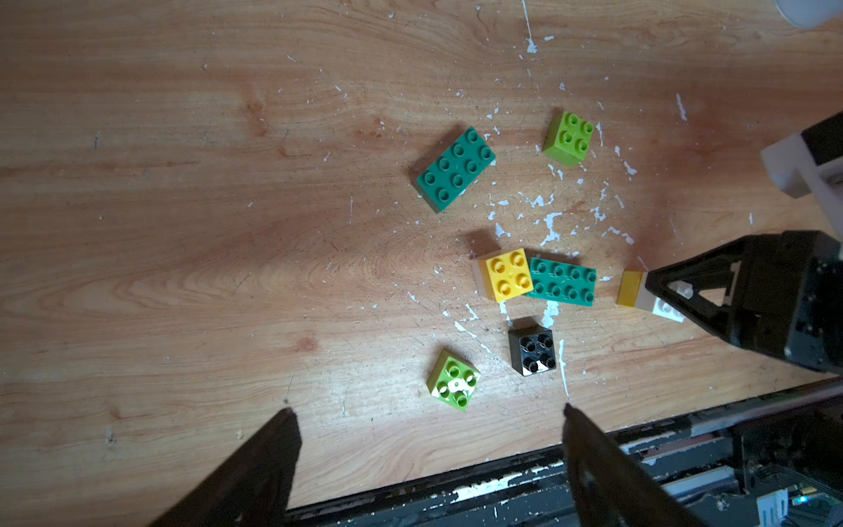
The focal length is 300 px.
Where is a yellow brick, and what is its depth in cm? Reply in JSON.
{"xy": [508, 274], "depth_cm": 22.3}
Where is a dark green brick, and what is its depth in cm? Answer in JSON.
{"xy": [563, 281], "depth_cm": 25.4}
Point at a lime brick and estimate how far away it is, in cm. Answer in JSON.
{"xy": [453, 378], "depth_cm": 23.0}
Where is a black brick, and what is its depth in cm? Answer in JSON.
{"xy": [531, 351], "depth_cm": 24.4}
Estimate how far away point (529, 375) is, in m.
0.25
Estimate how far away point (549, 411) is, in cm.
27.2
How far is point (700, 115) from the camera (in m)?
0.31
